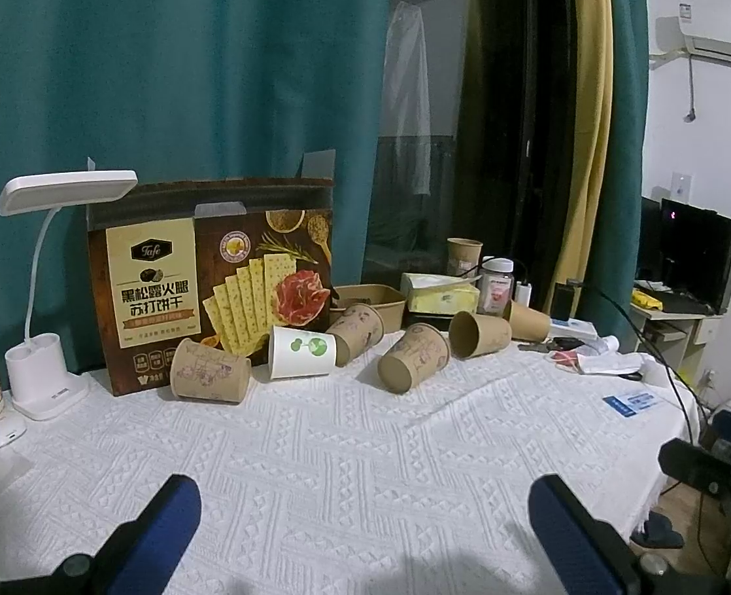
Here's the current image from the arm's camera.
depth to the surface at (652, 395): 20.4 in
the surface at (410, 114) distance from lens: 60.3 in
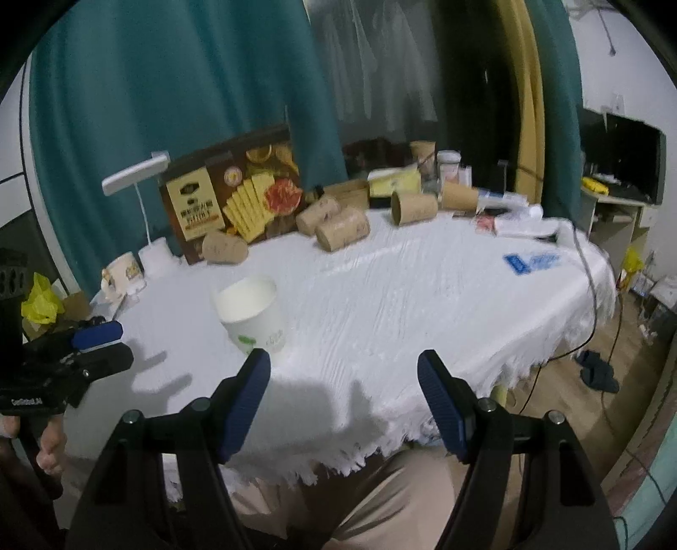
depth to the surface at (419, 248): 17.0 in
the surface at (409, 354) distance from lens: 10.1 in
